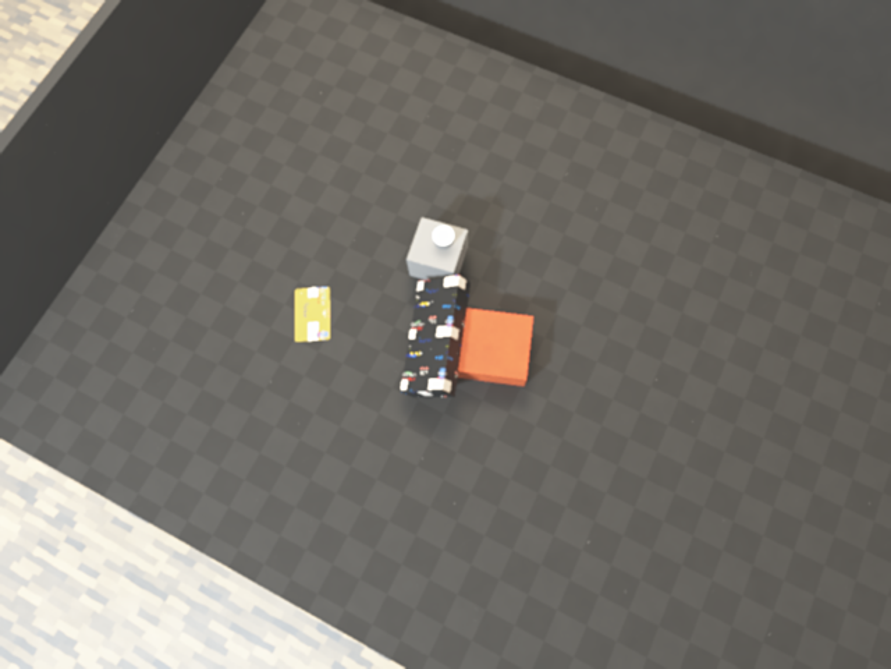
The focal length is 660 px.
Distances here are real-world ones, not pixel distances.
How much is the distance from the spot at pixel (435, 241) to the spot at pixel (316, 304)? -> 8.4 inches
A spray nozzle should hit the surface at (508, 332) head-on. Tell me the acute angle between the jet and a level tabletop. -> 90°
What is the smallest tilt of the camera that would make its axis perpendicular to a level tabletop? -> 17°
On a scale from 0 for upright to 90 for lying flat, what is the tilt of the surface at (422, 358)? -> 55°
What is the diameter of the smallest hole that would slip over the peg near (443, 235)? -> 1.2 inches
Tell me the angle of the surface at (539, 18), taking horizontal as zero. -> 90°
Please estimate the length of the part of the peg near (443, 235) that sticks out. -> 0.6 inches
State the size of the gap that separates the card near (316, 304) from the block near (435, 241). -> 5.1 inches
